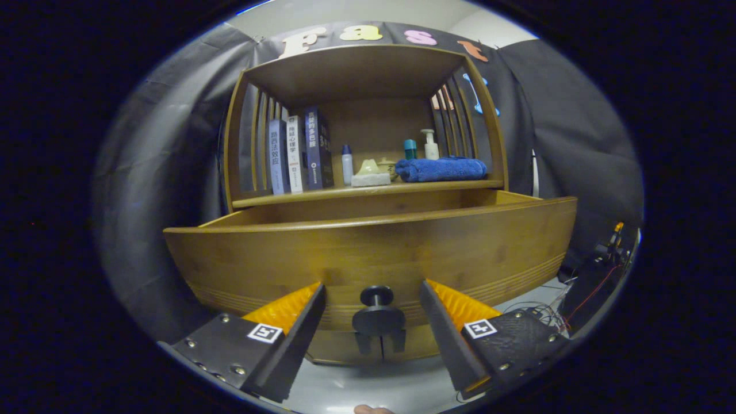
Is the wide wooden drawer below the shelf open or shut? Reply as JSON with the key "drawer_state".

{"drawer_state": "open"}

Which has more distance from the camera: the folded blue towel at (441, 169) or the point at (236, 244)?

The folded blue towel at (441, 169), I'd say.

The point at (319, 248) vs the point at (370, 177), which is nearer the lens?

It looks like the point at (319, 248) is nearer.

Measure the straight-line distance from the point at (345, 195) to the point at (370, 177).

Roughly 6.0 cm in a straight line.

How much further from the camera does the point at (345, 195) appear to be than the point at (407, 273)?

Roughly 14.9 cm.

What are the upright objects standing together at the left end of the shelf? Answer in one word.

Books

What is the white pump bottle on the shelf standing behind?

The blue rolled cloth

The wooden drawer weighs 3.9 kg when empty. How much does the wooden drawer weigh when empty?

The wooden drawer weighs 3.9 kg when empty.

